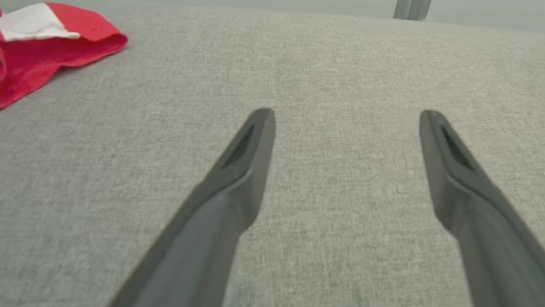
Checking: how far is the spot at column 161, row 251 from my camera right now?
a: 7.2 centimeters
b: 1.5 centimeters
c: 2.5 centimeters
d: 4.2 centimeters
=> a
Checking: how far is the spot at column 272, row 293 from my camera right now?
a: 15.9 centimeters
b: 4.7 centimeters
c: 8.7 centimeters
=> a
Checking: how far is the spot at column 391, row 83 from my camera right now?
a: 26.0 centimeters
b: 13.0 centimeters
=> a
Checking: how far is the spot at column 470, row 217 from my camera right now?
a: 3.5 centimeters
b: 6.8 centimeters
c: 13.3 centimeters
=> b
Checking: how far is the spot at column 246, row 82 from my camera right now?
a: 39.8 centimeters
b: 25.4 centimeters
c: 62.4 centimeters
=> b
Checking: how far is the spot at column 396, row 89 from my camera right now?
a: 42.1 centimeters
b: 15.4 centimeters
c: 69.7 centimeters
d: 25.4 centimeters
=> d
